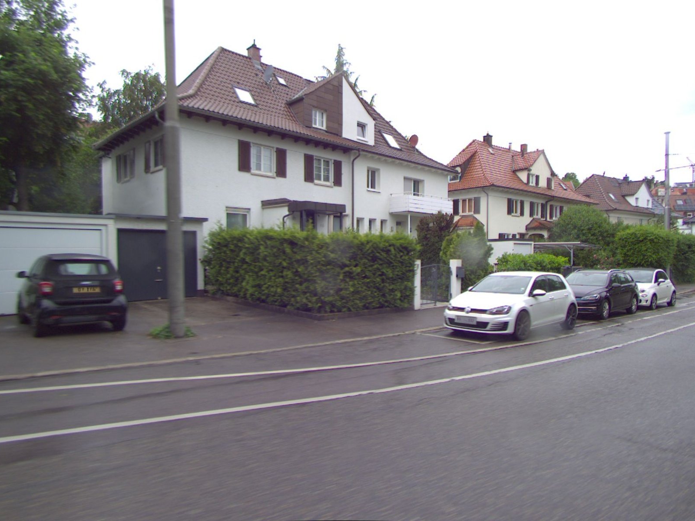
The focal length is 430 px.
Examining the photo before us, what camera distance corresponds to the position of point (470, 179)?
34889 millimetres

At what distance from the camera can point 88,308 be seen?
8.56 metres

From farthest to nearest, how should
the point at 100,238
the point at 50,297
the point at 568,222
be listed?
1. the point at 568,222
2. the point at 100,238
3. the point at 50,297

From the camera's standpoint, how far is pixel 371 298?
40.7 ft

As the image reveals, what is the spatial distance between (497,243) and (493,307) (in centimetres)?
1888

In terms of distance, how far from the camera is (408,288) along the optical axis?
13297 millimetres

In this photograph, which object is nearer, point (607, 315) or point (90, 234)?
point (90, 234)

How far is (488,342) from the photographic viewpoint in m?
8.93

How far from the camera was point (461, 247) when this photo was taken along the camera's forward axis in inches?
595

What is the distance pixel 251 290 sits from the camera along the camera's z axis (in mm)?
12998

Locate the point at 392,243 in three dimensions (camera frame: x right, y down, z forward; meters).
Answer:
(1.36, -0.48, 12.80)

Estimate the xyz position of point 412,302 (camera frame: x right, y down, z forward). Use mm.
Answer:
(2053, 1268, 13480)

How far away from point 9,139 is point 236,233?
10.4m

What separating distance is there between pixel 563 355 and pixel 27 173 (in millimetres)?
21161

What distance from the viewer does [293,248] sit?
11898 millimetres

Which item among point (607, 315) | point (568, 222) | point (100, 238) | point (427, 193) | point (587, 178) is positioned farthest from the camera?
point (587, 178)

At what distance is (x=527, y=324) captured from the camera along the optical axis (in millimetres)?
9665

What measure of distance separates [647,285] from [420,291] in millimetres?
8529

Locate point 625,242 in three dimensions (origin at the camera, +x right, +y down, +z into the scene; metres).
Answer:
(18.02, -1.13, 28.01)

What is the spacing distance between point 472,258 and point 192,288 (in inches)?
392

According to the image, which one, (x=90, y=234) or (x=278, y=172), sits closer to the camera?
(x=90, y=234)

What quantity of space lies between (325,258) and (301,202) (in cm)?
663

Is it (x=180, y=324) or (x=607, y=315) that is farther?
(x=607, y=315)
